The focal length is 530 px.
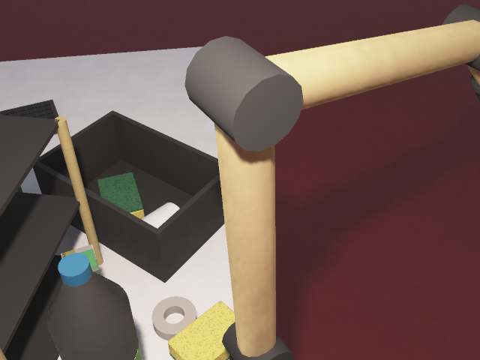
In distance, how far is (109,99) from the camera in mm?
1306

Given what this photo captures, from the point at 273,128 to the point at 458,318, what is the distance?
4.941ft

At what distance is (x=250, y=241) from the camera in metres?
0.503

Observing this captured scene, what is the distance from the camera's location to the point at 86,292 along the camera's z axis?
1.738 ft

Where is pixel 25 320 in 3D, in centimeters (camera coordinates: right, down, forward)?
(-33.6, 22.0, 82.5)

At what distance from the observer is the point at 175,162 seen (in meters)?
1.012

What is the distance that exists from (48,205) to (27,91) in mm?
638

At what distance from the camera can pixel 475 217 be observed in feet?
6.574

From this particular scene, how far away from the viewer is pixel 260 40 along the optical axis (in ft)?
10.087

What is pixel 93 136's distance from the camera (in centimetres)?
102.8

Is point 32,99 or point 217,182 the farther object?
point 32,99

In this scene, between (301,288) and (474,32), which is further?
(301,288)

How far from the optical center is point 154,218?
0.905m

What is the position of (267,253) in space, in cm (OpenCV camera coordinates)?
(2.7, 7.3, 52.5)

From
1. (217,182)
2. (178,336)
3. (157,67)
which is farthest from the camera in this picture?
(157,67)

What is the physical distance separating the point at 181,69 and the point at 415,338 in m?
1.066

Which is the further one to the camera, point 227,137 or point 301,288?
point 301,288

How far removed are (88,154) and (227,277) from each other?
0.378m

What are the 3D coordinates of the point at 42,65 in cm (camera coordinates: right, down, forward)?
(-53.5, -31.0, 142.9)

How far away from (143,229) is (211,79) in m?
0.474

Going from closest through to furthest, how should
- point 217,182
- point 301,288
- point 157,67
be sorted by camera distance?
point 217,182 < point 157,67 < point 301,288

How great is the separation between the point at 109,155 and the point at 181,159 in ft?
0.605

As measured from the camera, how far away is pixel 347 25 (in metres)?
3.223
